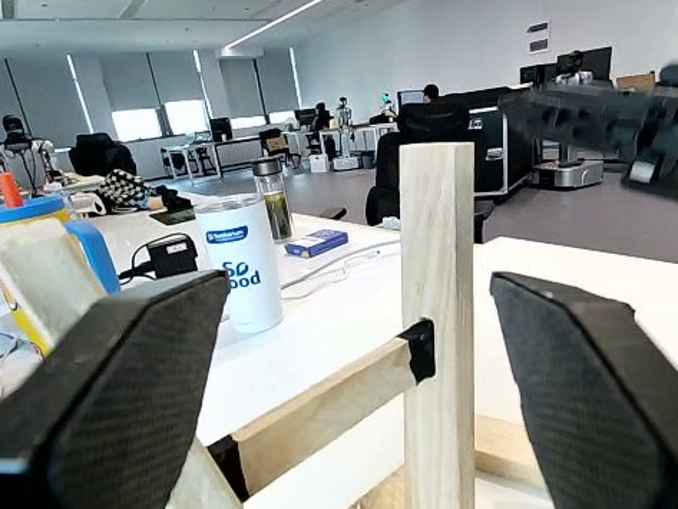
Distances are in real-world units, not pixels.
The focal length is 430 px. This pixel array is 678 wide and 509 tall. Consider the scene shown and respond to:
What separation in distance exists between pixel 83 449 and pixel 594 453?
2.63 inches

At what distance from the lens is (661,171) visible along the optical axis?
199mm

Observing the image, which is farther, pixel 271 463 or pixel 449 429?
pixel 449 429

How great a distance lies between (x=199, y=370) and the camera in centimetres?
8.5

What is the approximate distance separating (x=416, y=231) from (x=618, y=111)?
119 mm

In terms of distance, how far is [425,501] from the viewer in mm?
239

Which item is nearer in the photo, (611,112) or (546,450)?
(546,450)

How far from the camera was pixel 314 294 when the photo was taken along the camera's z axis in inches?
25.61

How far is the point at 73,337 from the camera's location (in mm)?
65

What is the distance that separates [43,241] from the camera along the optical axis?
0.389 feet

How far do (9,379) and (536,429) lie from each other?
0.655 m

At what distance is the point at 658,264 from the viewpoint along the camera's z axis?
552mm

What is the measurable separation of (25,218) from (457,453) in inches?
18.55

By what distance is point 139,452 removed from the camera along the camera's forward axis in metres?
0.065

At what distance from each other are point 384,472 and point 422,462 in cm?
8.8

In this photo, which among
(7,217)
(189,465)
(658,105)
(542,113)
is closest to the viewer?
(189,465)

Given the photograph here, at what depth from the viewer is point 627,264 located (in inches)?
22.35

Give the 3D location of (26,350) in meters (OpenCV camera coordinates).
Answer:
(-0.435, 0.134, 0.623)

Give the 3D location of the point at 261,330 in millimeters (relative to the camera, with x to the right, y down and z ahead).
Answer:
(-100, 99, 566)

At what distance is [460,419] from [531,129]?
17.6 centimetres

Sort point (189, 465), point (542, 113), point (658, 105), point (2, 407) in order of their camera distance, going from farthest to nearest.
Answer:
point (542, 113) → point (658, 105) → point (189, 465) → point (2, 407)

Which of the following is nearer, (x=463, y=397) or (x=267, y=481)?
(x=267, y=481)

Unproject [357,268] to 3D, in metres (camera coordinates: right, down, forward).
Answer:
(0.032, 0.025, 0.731)
